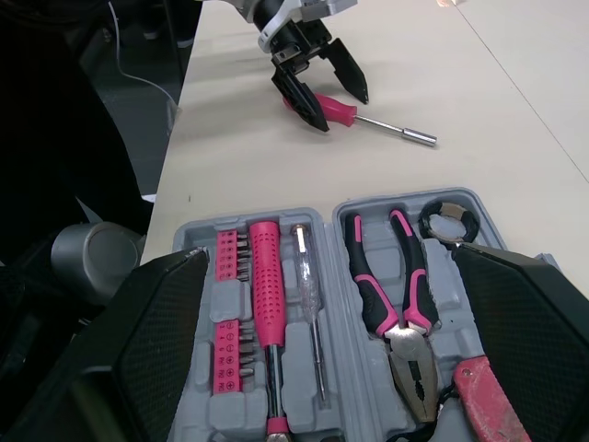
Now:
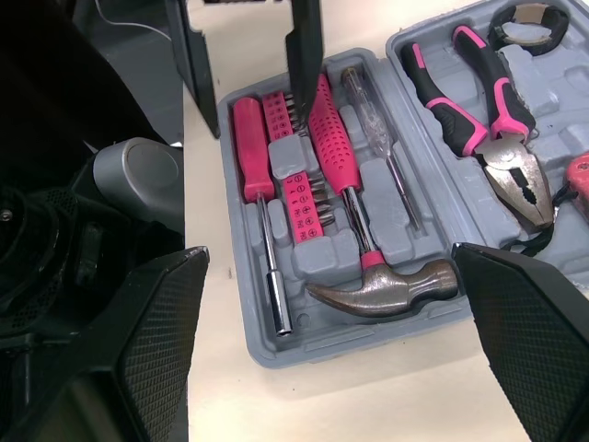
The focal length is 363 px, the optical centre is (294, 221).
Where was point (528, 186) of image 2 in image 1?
[420, 381]
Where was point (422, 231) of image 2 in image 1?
[328, 403]
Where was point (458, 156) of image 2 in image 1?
[371, 335]
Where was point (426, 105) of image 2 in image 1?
[354, 278]
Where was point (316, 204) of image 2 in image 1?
[240, 355]
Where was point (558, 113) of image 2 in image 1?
[459, 310]
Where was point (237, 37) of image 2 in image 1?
[214, 160]
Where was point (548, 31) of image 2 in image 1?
[463, 232]
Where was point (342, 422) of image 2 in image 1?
out of view
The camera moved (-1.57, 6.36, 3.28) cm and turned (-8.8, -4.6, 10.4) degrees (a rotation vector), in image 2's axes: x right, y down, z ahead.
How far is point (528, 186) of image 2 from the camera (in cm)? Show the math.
In image 1: (420, 381)
Lens distortion: small
With the camera's turn undone = (420, 381) rotated by (8.8, 4.6, -10.4) degrees = (468, 296)
Parallax in y = 296 - 186 = 110 px
Pixels from centre = 296 - 221 = 75 px
Depth = (focal length · move down - pixels from centre · move ahead) / parallax = (363 · 6.36 - 75 · 3.28) / 110 = (2308.68 - 246) / 110 = 2062.68 / 110 = 18.8 cm
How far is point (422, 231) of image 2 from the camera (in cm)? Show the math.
In image 1: (328, 403)
Lens distortion: small
With the camera's turn undone = (328, 403) rotated by (8.8, 4.6, -10.4) degrees = (381, 329)
Parallax in y = 329 - 231 = 98 px
Pixels from centre = 329 - 221 = 108 px
Depth = (focal length · move down - pixels from centre · move ahead) / parallax = (363 · 6.36 - 108 · 3.28) / 98 = (2308.68 - 354.24) / 98 = 1954.44 / 98 = 19.9 cm
